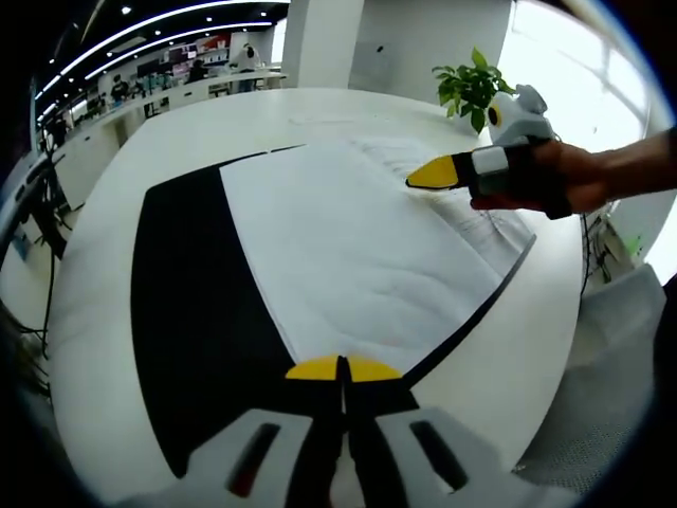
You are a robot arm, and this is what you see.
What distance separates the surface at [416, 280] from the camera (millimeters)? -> 162 mm
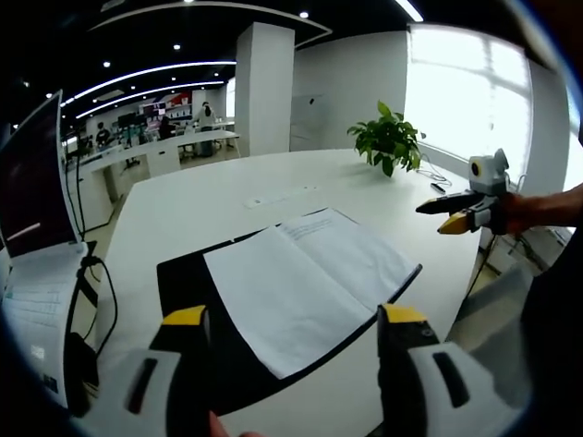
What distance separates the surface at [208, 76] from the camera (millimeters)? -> 5105 mm
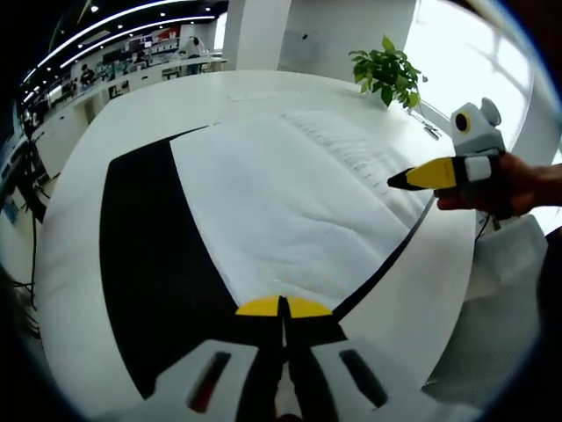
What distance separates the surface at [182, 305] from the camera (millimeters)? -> 106 mm
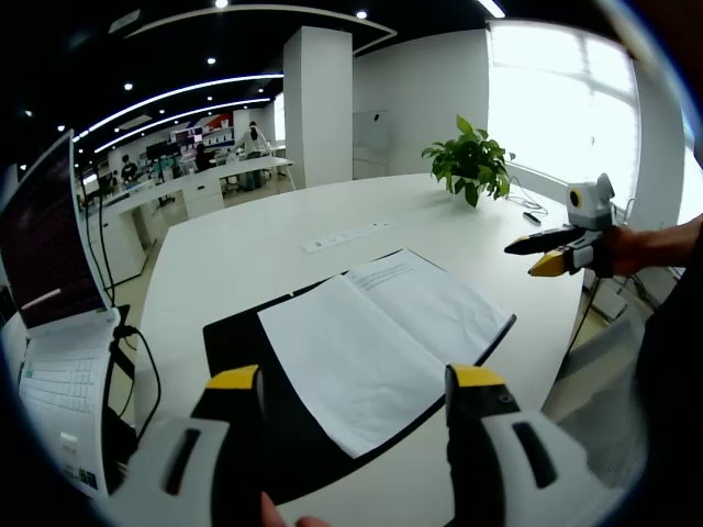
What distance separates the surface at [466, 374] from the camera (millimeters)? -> 91 mm
